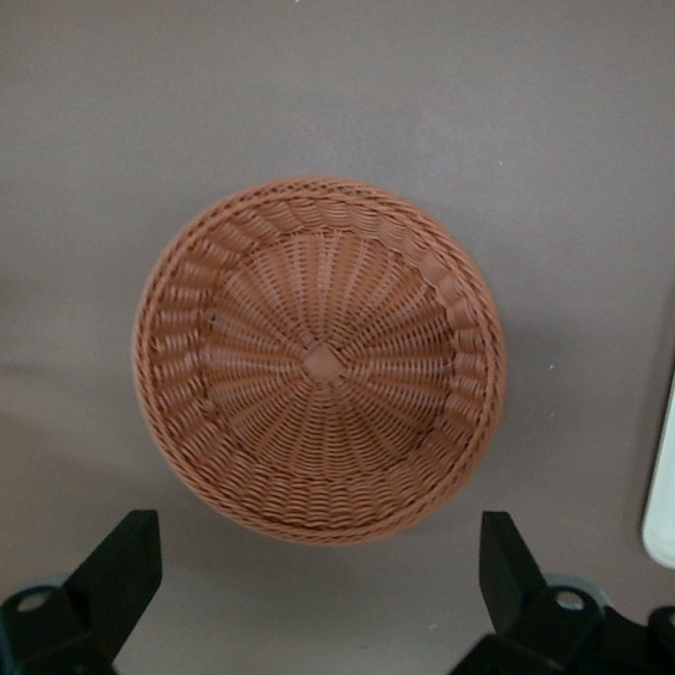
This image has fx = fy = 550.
**Measured side to side, is the basket larger than 600 millimeters? Return a boolean.**
false

